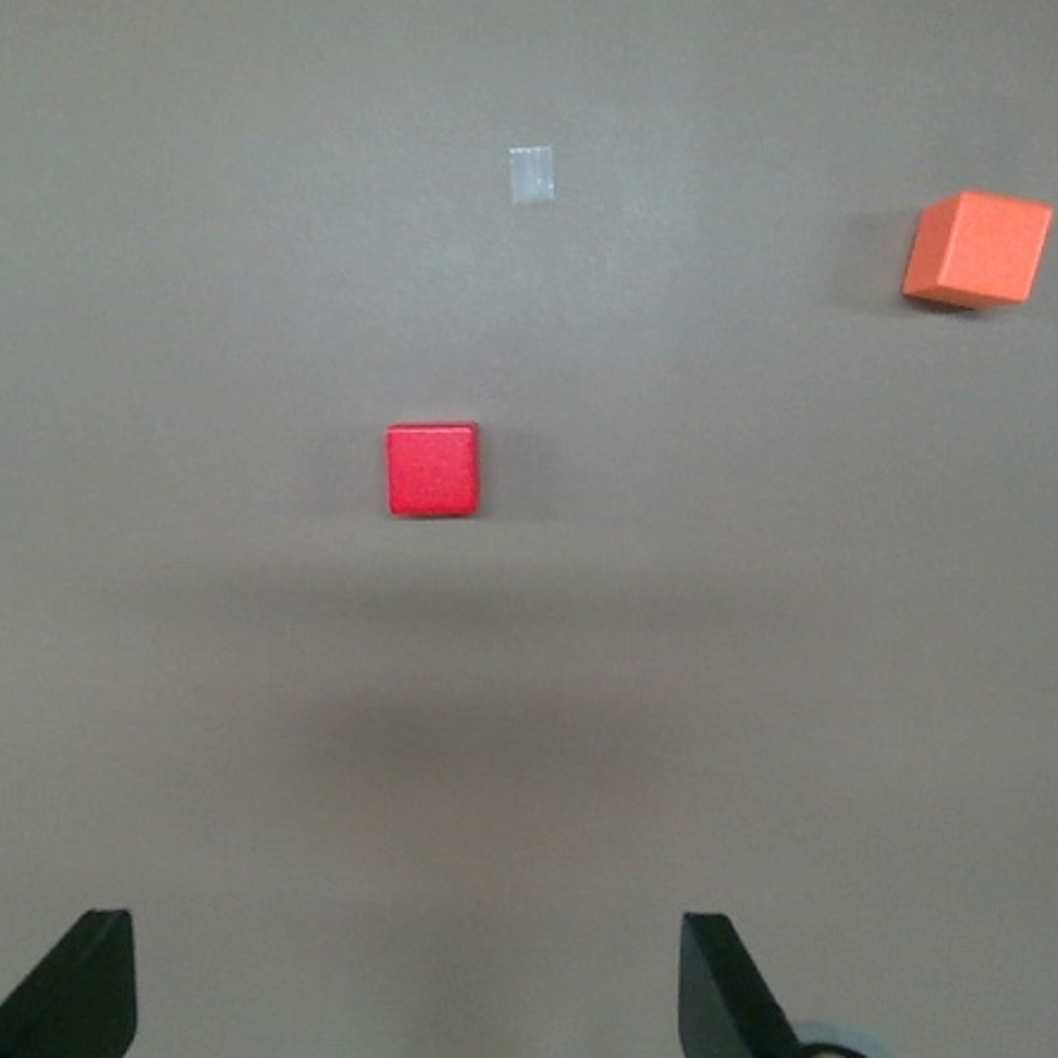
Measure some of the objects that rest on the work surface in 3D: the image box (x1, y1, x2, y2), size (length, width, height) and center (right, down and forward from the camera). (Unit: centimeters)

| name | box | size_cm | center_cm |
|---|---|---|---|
| orange cube | [903, 191, 1053, 308] | [5.7, 5.5, 5.0] | [23.7, -14.8, 52.8] |

